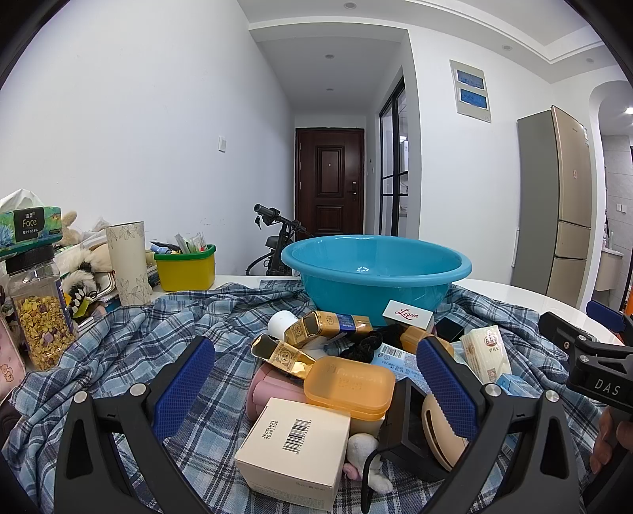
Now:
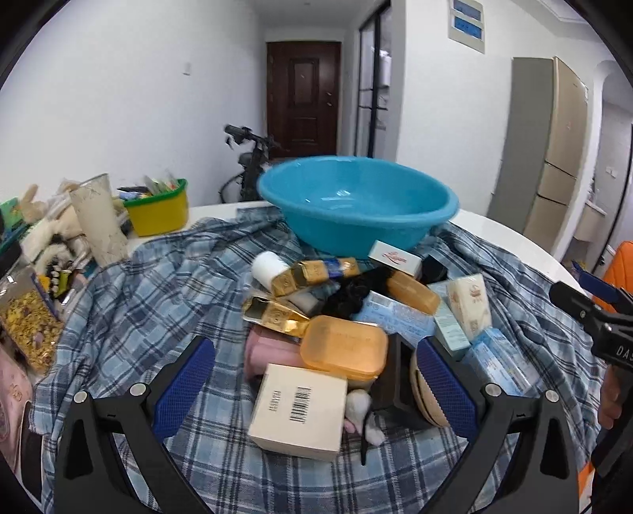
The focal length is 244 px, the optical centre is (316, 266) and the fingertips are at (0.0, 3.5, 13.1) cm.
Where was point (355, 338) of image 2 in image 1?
[361, 376]
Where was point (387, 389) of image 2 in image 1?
[394, 429]
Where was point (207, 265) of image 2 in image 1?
[226, 322]
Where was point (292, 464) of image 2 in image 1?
[282, 509]
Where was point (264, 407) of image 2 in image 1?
[258, 435]
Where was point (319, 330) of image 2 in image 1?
[325, 368]
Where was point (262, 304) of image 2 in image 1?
[271, 342]
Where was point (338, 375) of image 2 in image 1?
[341, 411]
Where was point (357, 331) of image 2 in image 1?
[365, 371]
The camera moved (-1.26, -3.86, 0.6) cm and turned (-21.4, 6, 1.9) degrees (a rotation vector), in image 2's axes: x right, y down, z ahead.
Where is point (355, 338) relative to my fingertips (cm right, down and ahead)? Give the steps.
Match in image 1: (361, 376)
Lens distortion: too large to triangulate
Depth ≈ 17.0 cm
Right of the camera ≈ 2.8 cm
Down from the camera ≈ 5.2 cm
From the fingertips = (right, down, depth) − fingertips = (2.8, 5.2, 17.0) − (0.0, 3.5, 13.1) = (2.8, 1.7, 3.9) cm
If I closed now, would that point be between the fingertips? no
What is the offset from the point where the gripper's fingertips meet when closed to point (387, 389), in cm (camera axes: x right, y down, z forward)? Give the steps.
Match in image 1: (394, 429)
Lens distortion: too large to triangulate
Depth ≈ 15.7 cm
Right of the camera ≈ 5.2 cm
Down from the camera ≈ 9.0 cm
From the fingertips = (right, down, depth) − fingertips = (5.2, 9.0, 15.7) − (0.0, 3.5, 13.1) = (5.2, 5.5, 2.6) cm
If I closed now, would that point be between the fingertips? no
